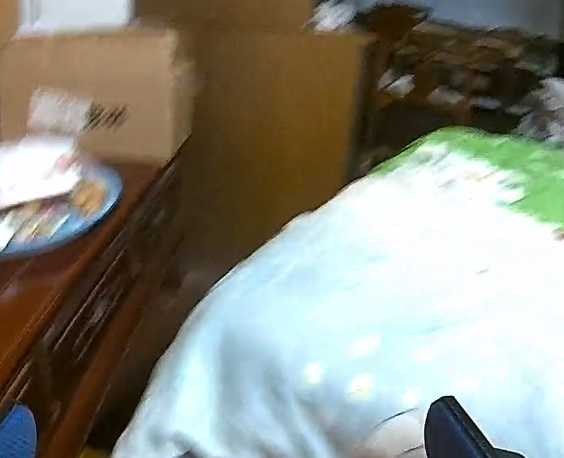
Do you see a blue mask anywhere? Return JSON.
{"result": false}
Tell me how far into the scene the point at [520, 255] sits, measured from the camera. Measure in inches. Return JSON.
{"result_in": 20.1}
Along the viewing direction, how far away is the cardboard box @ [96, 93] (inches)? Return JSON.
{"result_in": 34.4}
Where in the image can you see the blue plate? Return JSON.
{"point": [25, 203]}
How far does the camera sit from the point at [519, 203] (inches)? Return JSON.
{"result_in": 25.3}
